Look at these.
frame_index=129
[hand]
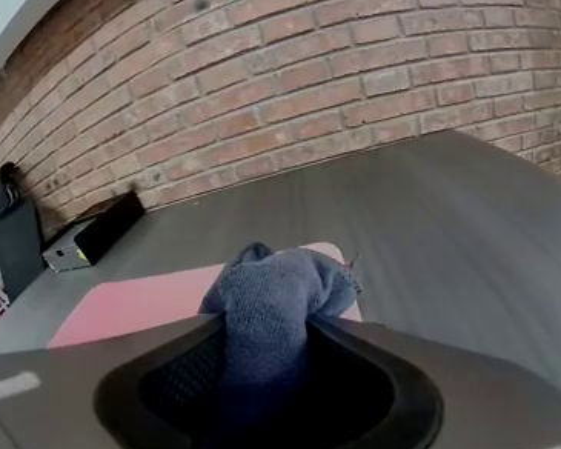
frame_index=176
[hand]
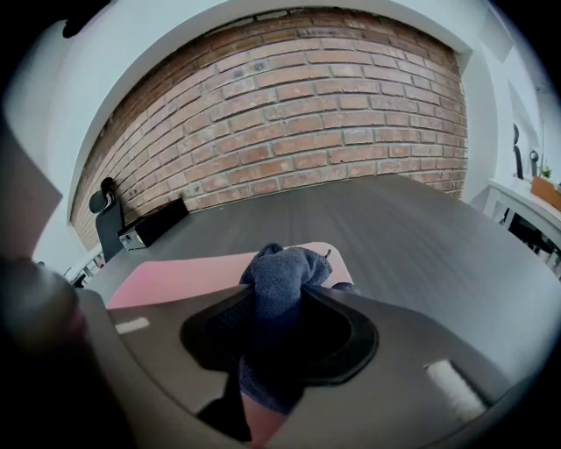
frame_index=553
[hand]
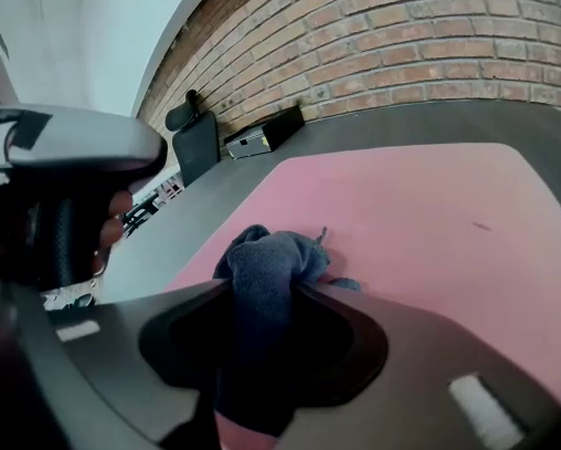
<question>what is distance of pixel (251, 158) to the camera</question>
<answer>19.1 inches</answer>
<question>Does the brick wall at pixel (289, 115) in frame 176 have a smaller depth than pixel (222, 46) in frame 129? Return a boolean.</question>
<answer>true</answer>
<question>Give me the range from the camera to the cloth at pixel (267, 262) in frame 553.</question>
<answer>3.9 inches</answer>
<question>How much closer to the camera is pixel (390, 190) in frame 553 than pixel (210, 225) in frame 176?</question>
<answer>6.6 inches</answer>
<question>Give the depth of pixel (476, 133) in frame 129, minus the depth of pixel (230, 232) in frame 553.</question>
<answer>9.6 inches</answer>
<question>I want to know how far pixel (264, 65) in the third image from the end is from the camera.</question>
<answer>17.3 inches</answer>
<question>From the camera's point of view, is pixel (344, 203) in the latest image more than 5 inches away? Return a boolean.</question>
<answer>true</answer>
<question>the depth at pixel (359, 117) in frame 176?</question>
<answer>13.2 inches</answer>
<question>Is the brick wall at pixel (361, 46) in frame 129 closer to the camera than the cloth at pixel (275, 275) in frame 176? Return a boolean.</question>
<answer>false</answer>
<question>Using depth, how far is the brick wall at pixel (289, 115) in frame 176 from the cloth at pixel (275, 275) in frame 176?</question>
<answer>18.1 inches</answer>
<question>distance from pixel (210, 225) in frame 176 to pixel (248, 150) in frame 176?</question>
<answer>11.0 inches</answer>
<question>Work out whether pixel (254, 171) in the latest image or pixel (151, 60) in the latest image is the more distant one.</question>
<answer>pixel (151, 60) in the latest image</answer>
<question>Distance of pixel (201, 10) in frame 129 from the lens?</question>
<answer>14.5 inches</answer>
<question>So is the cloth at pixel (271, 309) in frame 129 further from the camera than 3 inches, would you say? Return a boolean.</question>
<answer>true</answer>
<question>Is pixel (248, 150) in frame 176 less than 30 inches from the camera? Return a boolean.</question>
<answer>true</answer>
